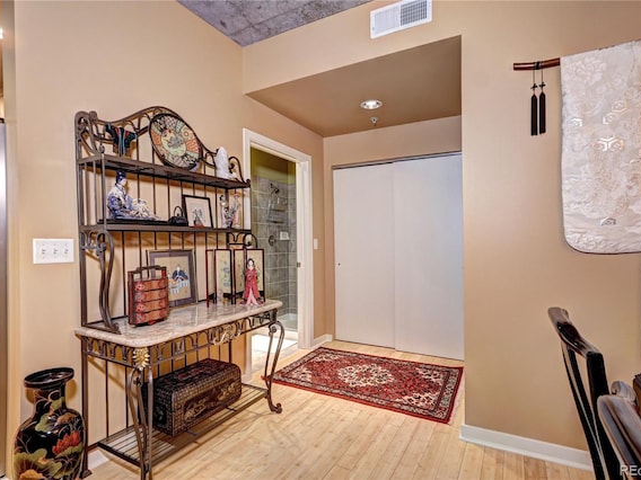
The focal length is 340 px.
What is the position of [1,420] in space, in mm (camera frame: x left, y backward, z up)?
(1462, -1629, -833)

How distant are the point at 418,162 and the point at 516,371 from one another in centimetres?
219

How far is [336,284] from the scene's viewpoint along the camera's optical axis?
391 cm

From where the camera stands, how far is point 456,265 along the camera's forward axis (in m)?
3.23

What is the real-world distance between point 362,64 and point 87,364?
7.76 feet

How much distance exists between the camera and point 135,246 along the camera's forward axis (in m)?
2.02

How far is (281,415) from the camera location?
2.28 meters

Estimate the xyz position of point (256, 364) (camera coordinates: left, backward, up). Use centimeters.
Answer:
(59, -321, -116)

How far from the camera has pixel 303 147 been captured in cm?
354

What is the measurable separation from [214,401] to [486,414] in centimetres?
155

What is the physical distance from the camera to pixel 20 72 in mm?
1571

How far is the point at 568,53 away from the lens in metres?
1.70

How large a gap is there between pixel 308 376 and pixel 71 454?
170cm

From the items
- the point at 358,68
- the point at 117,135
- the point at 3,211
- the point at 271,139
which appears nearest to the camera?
the point at 3,211

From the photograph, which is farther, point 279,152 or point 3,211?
point 279,152

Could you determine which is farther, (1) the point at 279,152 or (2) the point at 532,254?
(1) the point at 279,152

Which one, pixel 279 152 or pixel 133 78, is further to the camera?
pixel 279 152

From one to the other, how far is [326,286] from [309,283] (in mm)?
375

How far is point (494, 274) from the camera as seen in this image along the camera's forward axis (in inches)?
73.8

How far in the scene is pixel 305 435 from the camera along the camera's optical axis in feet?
6.70

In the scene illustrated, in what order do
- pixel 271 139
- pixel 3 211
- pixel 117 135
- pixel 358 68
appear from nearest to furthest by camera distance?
pixel 3 211 < pixel 117 135 < pixel 358 68 < pixel 271 139

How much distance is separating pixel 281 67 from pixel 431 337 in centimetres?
277

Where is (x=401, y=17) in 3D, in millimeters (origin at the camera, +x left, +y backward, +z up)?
(-502, -2109, 1379)
